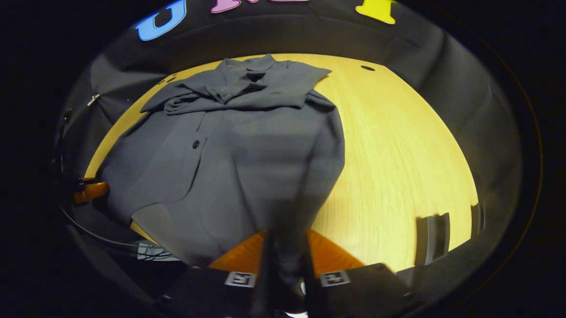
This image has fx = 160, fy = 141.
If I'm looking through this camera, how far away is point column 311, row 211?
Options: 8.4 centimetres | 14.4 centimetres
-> 14.4 centimetres
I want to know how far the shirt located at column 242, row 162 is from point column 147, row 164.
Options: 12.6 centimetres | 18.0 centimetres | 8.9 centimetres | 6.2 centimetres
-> 18.0 centimetres
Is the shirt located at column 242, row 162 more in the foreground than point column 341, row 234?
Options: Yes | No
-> No
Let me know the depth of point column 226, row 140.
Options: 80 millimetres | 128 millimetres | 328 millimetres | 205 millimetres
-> 205 millimetres
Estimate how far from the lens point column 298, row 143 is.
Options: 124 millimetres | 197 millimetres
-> 197 millimetres
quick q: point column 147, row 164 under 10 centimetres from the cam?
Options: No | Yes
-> No
